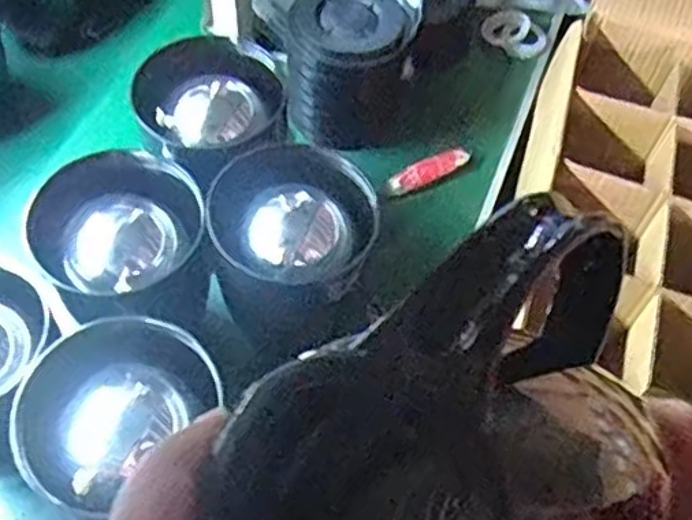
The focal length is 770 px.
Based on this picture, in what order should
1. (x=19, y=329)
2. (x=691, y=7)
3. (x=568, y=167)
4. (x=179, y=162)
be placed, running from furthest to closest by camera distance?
1. (x=691, y=7)
2. (x=568, y=167)
3. (x=179, y=162)
4. (x=19, y=329)

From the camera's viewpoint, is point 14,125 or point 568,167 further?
point 14,125

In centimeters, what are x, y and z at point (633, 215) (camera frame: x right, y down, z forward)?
(28.6, -4.4, 76.1)

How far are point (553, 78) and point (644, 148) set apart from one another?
0.127m

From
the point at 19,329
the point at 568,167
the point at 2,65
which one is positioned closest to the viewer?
the point at 19,329

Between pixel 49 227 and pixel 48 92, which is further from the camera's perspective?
pixel 48 92

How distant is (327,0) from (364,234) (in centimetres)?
29.8

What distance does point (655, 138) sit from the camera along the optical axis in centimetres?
80.7

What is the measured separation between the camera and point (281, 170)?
61.8 cm

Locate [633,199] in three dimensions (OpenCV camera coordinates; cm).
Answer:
(28.1, -5.9, 74.9)

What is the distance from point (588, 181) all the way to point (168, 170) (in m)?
0.401

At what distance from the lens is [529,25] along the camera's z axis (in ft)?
3.260

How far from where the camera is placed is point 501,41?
0.980 m

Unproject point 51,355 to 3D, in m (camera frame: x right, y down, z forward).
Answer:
(-0.192, 0.062, 0.500)

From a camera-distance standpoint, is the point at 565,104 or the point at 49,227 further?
the point at 565,104

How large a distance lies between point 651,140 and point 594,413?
0.626 metres

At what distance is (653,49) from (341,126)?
1.285 feet

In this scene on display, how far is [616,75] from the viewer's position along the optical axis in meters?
0.913

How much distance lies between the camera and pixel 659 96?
94.4 cm

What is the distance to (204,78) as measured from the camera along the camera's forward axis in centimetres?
67.6

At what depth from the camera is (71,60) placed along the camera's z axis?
94.1 centimetres

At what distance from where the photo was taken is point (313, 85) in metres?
0.789

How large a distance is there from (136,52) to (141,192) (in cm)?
41.5
